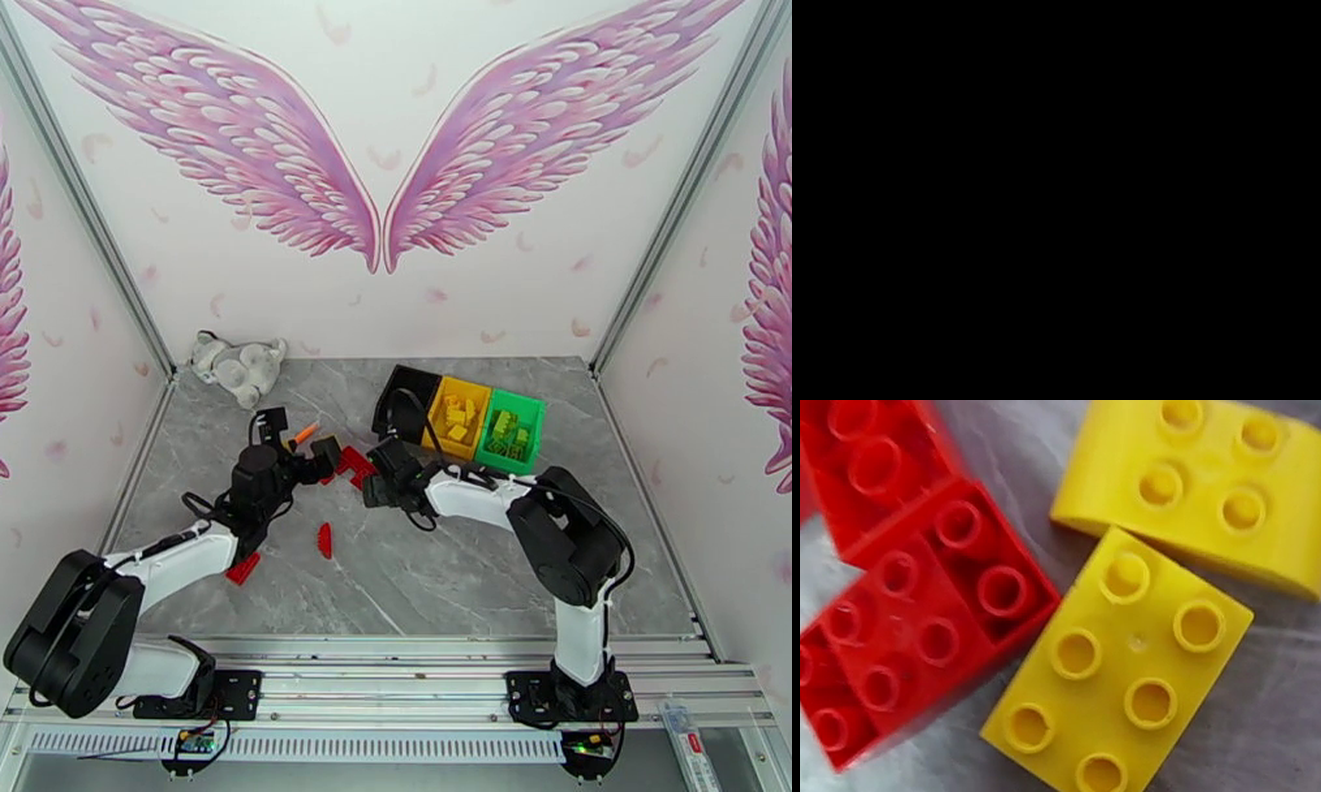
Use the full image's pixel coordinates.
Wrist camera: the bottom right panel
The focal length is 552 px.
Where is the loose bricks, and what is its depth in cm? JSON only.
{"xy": [1119, 677], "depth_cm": 9.9}
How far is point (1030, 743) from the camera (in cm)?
9.8
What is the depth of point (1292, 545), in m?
0.100
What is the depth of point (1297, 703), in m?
0.113
